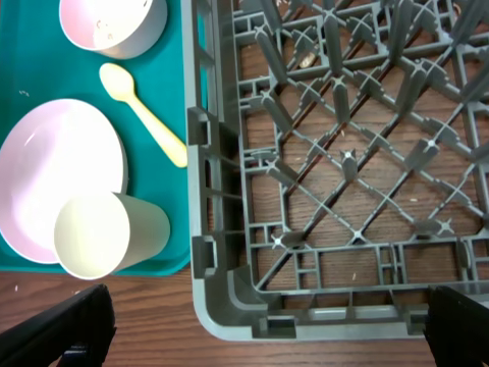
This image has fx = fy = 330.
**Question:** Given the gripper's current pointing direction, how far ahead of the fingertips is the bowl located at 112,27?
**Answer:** 34.9 cm.

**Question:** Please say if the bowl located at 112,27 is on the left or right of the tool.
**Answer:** Left.

